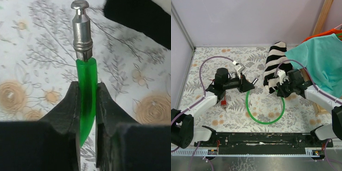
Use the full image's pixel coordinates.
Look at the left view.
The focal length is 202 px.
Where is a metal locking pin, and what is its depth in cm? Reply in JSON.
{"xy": [81, 31], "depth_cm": 10.7}
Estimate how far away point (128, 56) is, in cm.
21.5
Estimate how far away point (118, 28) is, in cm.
21.3
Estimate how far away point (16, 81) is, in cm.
24.2
